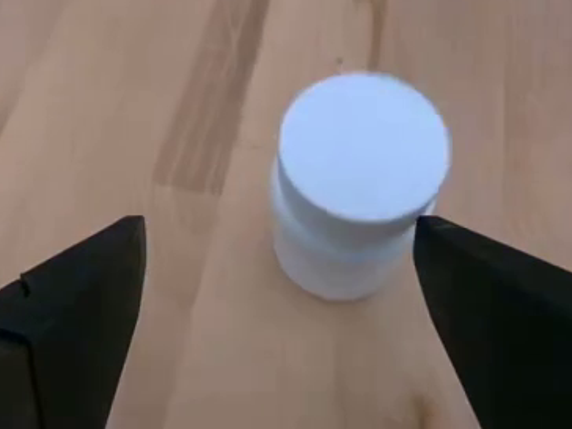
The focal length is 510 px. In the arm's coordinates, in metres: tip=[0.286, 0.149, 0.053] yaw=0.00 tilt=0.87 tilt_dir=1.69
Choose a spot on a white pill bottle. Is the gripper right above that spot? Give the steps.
White pill bottle: pixel (360, 168)
Where the gripper would land: (290, 300)
Offset right in the picture ≈ 0.018 m
Offset up in the picture ≈ 0.012 m
Picture right, in the arm's axes = (cos(yaw), sin(yaw)) = (cos(0.00), sin(0.00)) = (1.000, 0.000)
Picture up, in the arm's axes = (-sin(yaw), cos(yaw)) = (0.000, 1.000)
Move = offset right × picture right + offset up × picture up = 0.018 × (1.000, 0.000) + 0.012 × (0.000, 1.000) = (0.018, 0.012) m
New position = tip + move = (0.286, 0.149) + (0.018, 0.012) = (0.304, 0.161) m
Distance to move = √(0.018² + 0.012²) = 0.022 m
Lined up (within 0.02 m)? 0.022 ≥ 0.02, so no
